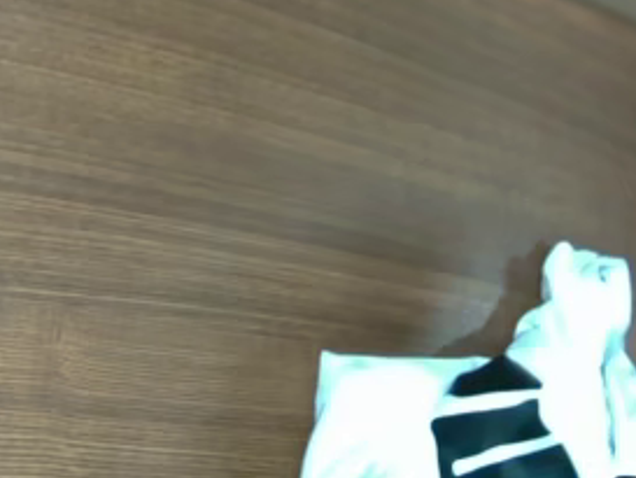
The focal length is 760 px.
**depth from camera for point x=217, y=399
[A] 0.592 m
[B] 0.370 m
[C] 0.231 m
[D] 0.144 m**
B

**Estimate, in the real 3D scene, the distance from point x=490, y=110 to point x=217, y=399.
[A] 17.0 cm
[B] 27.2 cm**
B

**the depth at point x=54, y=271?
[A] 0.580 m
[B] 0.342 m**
B

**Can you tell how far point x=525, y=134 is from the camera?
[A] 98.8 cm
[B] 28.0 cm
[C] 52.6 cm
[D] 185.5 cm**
C

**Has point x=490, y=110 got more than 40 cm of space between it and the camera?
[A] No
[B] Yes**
B

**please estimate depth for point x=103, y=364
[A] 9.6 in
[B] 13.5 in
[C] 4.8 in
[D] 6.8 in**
B

